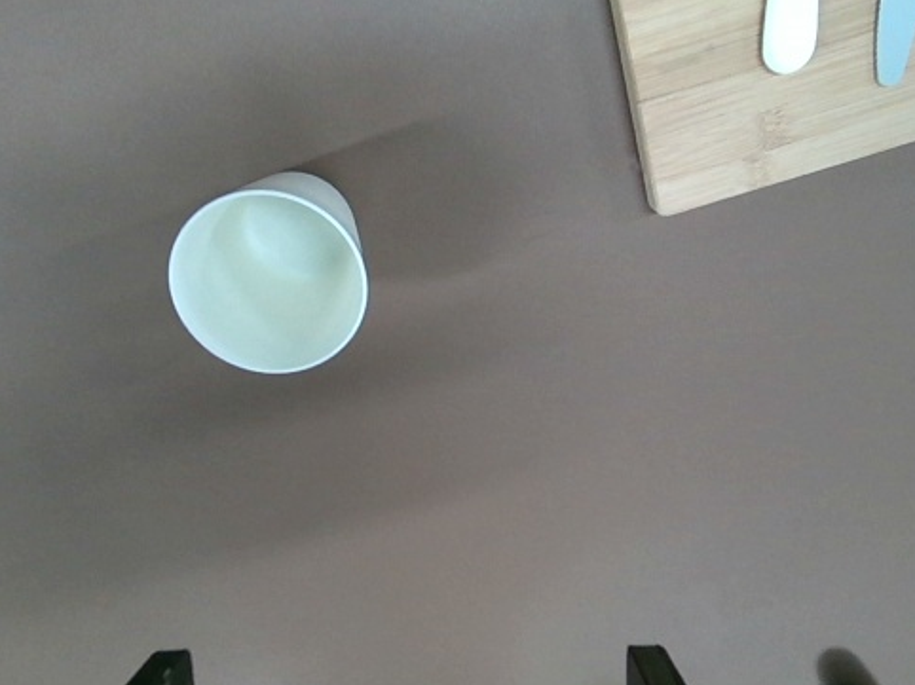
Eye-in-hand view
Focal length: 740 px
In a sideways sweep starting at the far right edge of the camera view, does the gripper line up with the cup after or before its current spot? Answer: after
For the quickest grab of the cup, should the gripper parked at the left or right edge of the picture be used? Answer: left
